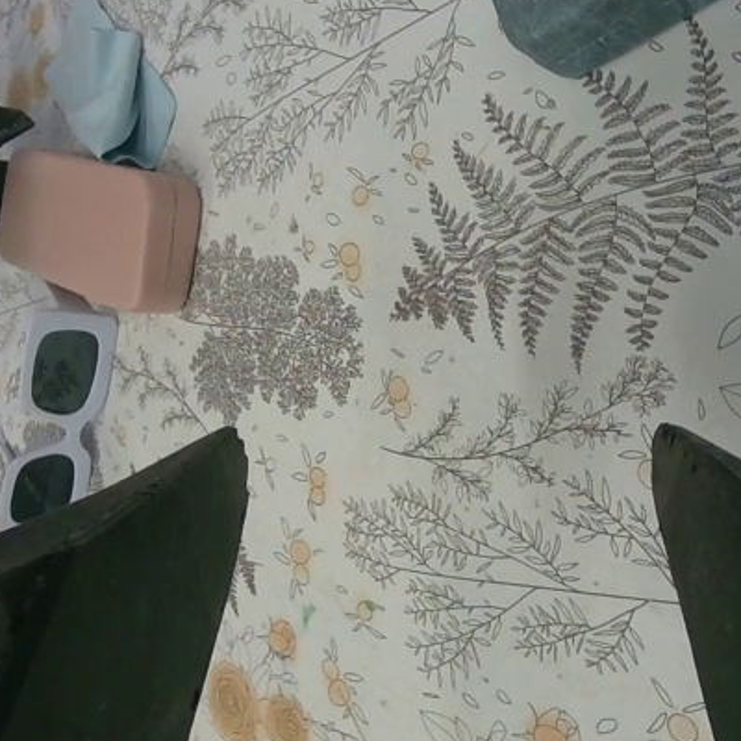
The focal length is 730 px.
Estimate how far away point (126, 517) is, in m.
0.096
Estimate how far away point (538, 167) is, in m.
0.243
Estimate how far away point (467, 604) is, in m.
0.265
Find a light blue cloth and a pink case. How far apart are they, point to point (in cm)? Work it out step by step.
Light blue cloth: at (115, 97), depth ≈ 40.2 cm
Pink case: at (102, 230), depth ≈ 36.3 cm
Offset across the image ≈ 8.2 cm
Depth offset = 40.2 - 36.3 = 3.9 cm
Distance = √(offset across the image² + depth offset²) = √(8.2² + 3.9²) = 9.1 cm
